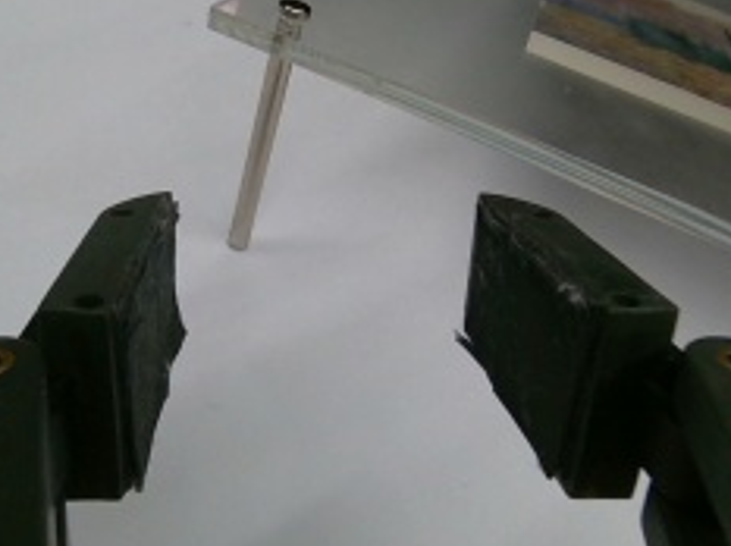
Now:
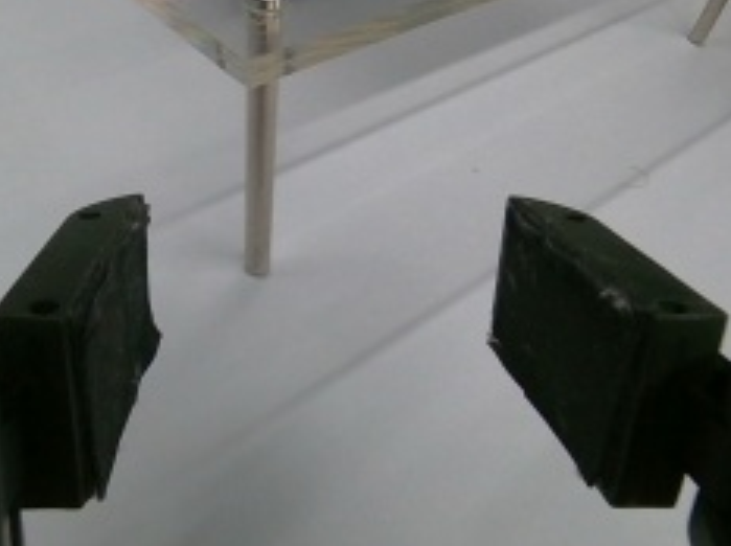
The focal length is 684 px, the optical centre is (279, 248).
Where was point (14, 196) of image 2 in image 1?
[295, 421]
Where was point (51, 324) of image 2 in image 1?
on the gripper
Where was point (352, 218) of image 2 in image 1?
hidden
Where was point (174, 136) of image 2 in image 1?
[432, 352]
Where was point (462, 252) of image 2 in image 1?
out of view
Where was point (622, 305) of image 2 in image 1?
on the gripper
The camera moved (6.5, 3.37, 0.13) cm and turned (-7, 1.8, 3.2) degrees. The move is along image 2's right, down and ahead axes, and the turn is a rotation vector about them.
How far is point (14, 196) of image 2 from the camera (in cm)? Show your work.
In image 1: (295, 421)
Lens distortion: small
With the camera's turn undone = (295, 421) rotated by (7, -1.8, -3.2) degrees = (280, 334)
Disparity in x = 280 − 14 = 266 px
Pixels from centre = 280 − 279 = 1 px
Depth = (focal length × move right − pixels from centre × move ahead) / disparity = (684 × 6.5 − 1 × 0.13) / 266 = (4446 − 0.13) / 266 = 4445.87 / 266 = 16.7 cm
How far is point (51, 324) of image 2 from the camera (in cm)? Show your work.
In image 1: it moves with the camera, so can't triangulate
Depth ≈ 6.8 cm
